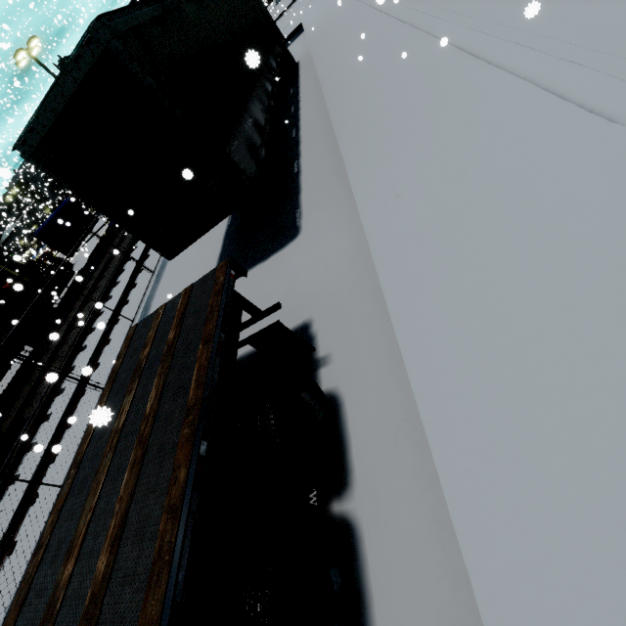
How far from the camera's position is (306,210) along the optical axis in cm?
672

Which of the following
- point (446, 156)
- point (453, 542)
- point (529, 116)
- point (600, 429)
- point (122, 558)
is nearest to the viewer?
point (600, 429)

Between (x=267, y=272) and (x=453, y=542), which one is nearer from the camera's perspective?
(x=453, y=542)

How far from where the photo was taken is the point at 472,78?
4648mm

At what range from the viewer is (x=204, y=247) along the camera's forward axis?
953cm

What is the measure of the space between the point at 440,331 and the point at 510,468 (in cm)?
116

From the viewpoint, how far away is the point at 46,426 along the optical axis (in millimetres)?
8203

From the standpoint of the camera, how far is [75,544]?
247 cm

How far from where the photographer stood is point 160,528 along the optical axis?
2.00 m

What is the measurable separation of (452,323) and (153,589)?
2.79 m

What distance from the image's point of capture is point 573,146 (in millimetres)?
2984

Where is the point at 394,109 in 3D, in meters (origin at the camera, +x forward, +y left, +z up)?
(5.68, -1.48, 3.70)

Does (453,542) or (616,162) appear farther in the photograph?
(616,162)

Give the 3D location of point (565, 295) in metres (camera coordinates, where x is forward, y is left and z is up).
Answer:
(2.34, -1.89, 0.13)

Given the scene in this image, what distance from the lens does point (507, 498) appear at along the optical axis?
6.35ft

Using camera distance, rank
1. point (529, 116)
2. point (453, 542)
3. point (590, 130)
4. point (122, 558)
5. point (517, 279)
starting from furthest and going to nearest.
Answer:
point (529, 116)
point (590, 130)
point (517, 279)
point (453, 542)
point (122, 558)

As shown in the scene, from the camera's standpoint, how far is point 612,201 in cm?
250

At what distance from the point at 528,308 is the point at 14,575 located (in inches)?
332

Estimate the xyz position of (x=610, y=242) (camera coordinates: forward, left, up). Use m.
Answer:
(2.35, -2.23, 0.53)

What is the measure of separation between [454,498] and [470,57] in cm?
631

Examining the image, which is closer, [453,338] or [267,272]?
[453,338]

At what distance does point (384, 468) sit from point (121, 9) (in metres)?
6.80

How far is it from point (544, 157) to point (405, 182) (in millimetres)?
1593
